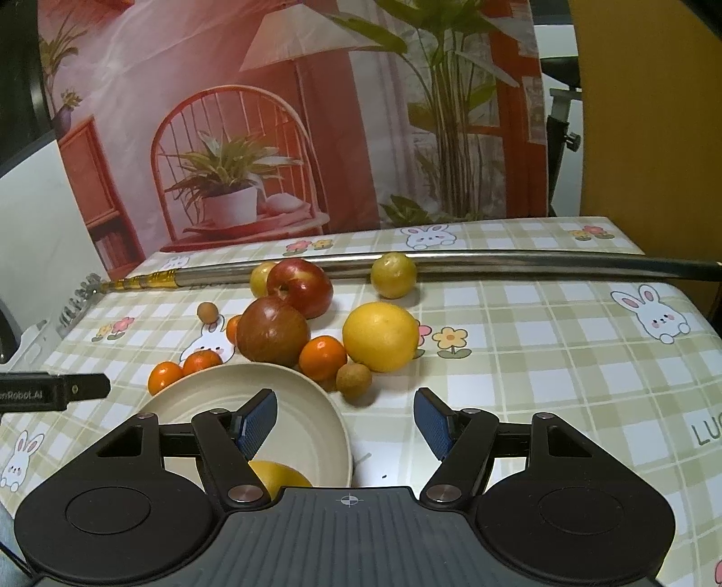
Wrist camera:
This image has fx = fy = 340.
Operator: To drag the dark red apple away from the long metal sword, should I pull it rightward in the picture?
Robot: No.
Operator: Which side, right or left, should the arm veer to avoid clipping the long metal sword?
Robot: Left.
